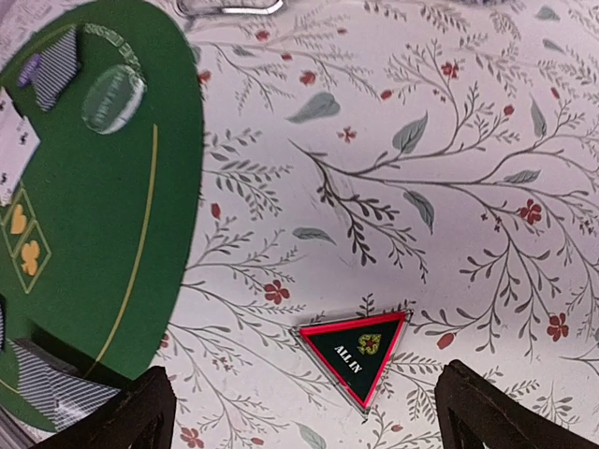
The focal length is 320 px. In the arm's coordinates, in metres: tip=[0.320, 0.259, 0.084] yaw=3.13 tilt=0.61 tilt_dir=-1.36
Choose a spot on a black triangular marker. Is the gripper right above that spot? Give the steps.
Black triangular marker: pixel (354, 348)
Spot straight below the gripper: (325, 337)
Gap right in the image ≈ 0.016 m
Gap up in the image ≈ -0.007 m
Image right, in the arm's axes = (cos(yaw), sin(yaw)) = (cos(3.13), sin(3.13)) = (-1.000, 0.012)
Image up, in the arm's axes = (-sin(yaw), cos(yaw)) = (-0.012, -1.000)
Move = gap right × image right + gap up × image up = 0.016 × (-1.000, 0.012) + (-0.007) × (-0.012, -1.000) = (-0.016, 0.007) m
Target = tip + move = (0.320, 0.259) + (-0.016, 0.007) = (0.304, 0.266) m
Distance to move = √((-0.016)² + 0.007²) = 0.017 m
Lined up (within 0.02 m)? 0.017 < 0.02, so yes
